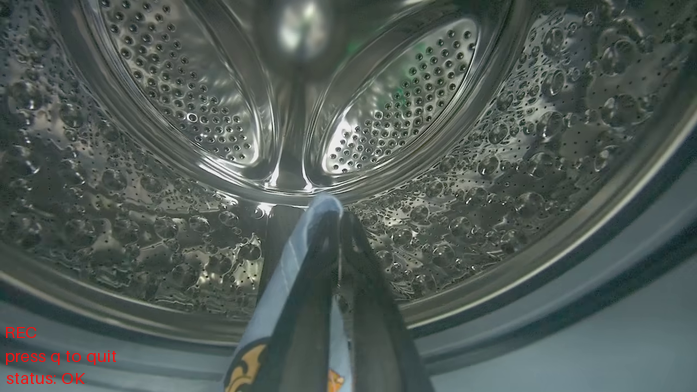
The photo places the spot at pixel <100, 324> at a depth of 171 millimetres.
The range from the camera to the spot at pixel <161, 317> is 198 millimetres.
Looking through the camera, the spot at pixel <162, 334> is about 191 millimetres away.
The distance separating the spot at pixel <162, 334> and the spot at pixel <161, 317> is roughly 13 millimetres.
